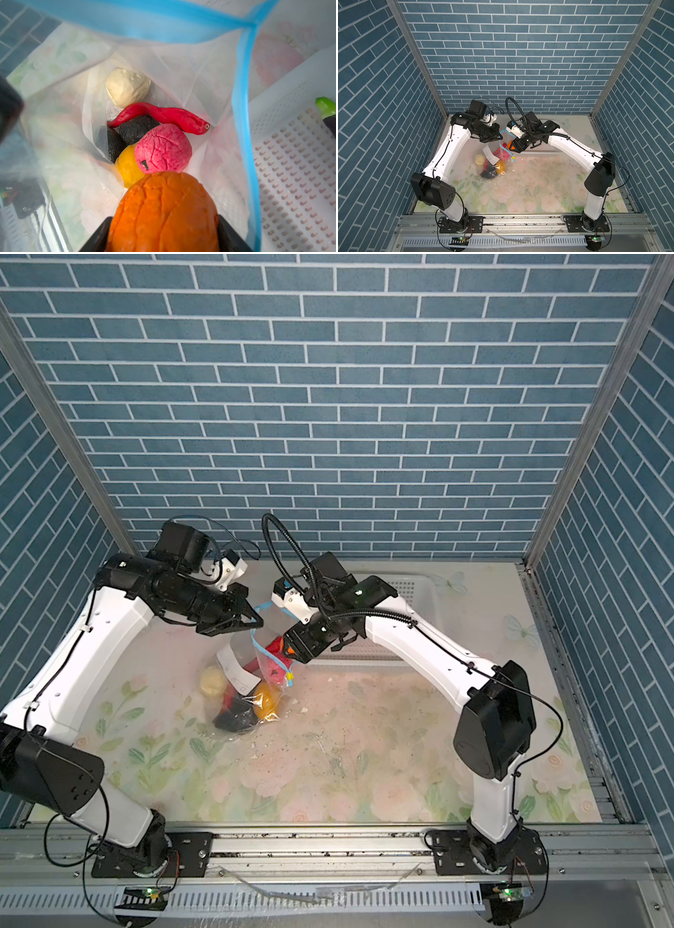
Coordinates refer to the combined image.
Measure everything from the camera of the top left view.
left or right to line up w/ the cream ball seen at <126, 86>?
left
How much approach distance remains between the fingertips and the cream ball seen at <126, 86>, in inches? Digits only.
8.4
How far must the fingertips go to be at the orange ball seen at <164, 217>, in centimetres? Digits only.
2.9
